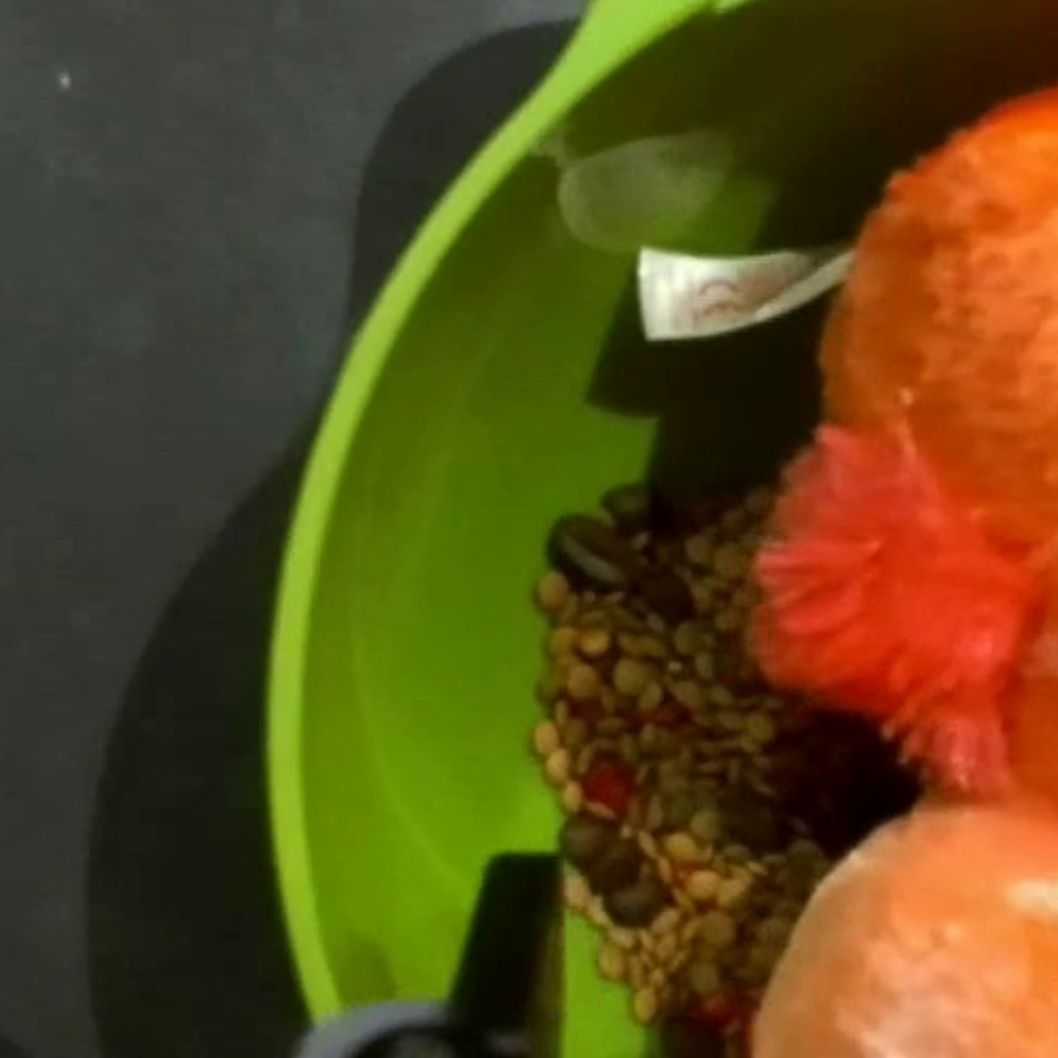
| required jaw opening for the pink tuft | 1.4 inches |
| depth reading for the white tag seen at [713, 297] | 8.5 inches |
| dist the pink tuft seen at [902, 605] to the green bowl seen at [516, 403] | 2.5 inches |
